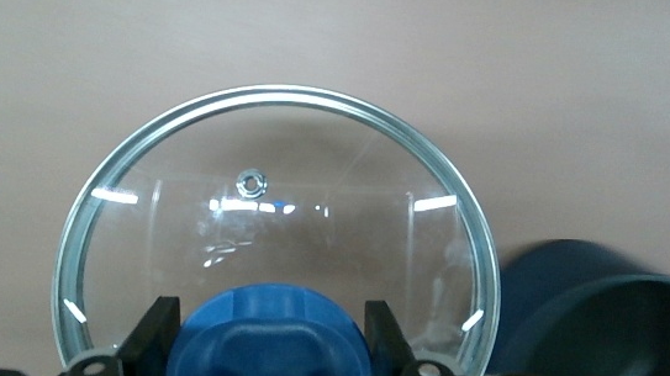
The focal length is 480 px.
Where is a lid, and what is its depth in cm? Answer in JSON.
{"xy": [294, 185], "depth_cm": 34.4}
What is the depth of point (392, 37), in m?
0.352
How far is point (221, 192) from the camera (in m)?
0.347
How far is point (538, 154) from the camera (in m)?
0.366
